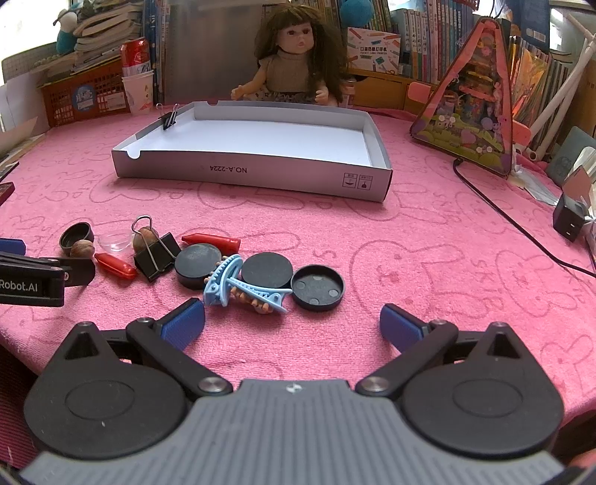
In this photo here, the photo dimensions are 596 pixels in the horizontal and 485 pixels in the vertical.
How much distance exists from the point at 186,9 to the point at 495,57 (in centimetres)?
62.6

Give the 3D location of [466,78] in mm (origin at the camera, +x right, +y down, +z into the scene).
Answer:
(267, -247, 319)

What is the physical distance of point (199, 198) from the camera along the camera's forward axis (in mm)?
246

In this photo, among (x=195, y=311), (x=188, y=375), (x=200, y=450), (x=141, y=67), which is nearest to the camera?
(x=200, y=450)

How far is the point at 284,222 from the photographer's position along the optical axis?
0.743ft

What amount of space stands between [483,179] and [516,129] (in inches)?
4.60

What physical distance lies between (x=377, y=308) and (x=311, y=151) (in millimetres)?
235

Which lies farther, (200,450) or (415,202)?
(415,202)

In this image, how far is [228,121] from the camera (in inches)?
16.87

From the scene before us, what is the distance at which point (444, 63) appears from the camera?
0.486m

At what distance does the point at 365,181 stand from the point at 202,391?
226 mm

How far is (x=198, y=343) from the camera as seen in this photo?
14.0 centimetres

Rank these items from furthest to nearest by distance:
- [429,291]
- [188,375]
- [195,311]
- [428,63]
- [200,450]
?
[428,63]
[429,291]
[195,311]
[188,375]
[200,450]

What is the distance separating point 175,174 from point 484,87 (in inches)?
17.81

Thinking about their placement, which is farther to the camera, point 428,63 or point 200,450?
point 428,63

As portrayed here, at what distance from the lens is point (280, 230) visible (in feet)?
0.720

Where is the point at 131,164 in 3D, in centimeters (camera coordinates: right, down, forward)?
(-17.9, -8.1, 26.1)

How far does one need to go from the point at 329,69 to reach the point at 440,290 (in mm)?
447

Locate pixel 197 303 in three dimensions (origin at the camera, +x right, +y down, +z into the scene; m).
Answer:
(-0.047, 0.032, 0.126)

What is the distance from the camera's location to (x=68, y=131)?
478mm

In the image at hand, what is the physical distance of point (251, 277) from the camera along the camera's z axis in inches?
6.68

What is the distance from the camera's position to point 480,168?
366mm

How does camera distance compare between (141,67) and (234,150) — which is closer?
(234,150)
